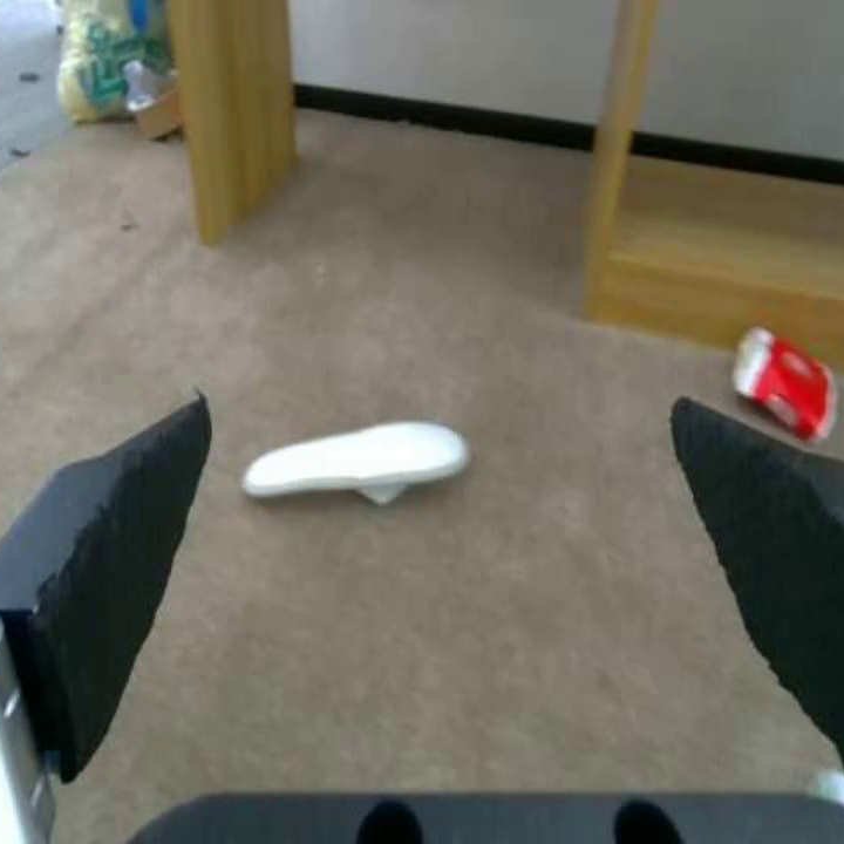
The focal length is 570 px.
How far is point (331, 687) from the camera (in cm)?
51.4
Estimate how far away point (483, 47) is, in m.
1.37
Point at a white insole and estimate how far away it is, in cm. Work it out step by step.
Position in the image: (356, 460)
Opposite edges: (247, 494), (468, 445)
Span in pixels = sqrt((468 - 247)**2 + (494 - 445)**2) = 226 px
Physical span ~ 25.7 cm
Depth = focal length * physical span / span in pixels = 570 * 25.7 / 226 = 64.8 cm
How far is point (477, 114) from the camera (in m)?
1.44
